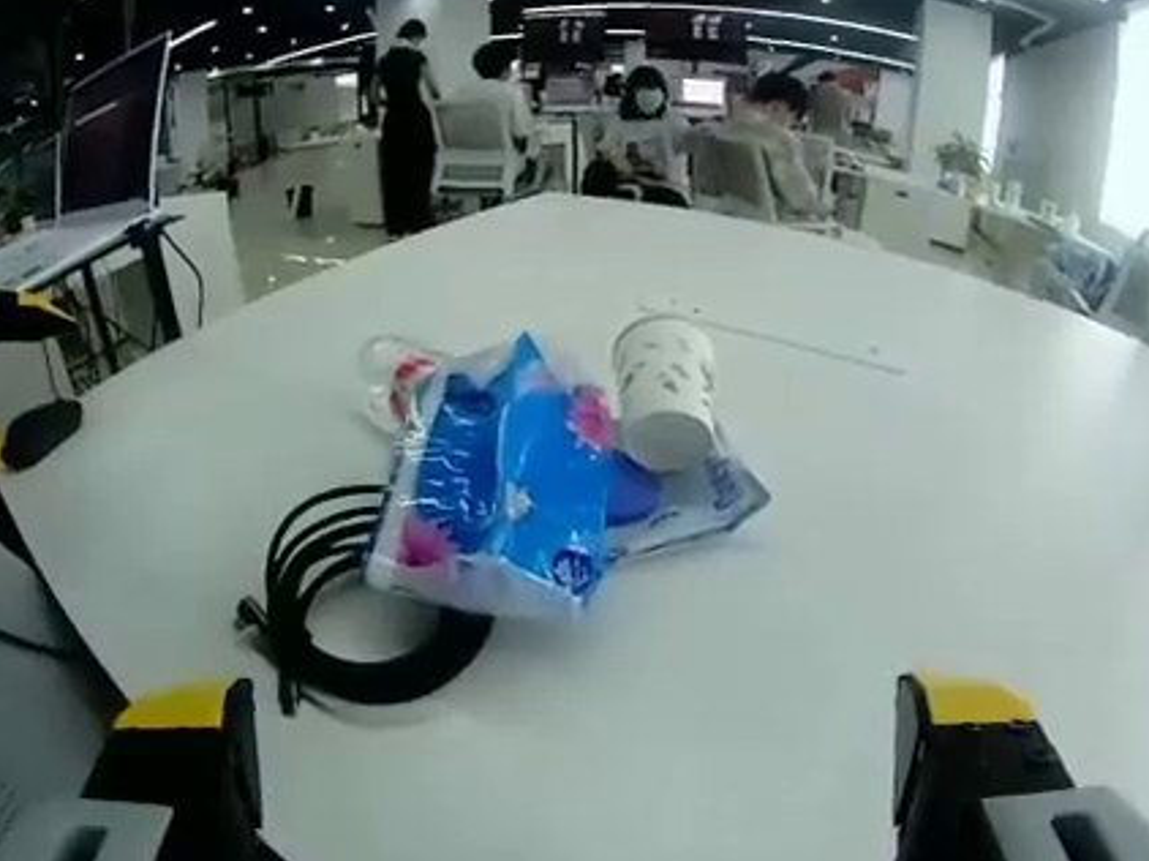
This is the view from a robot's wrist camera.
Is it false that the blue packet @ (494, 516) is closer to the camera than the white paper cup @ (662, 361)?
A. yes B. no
B
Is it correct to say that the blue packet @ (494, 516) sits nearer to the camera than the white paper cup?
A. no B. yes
B
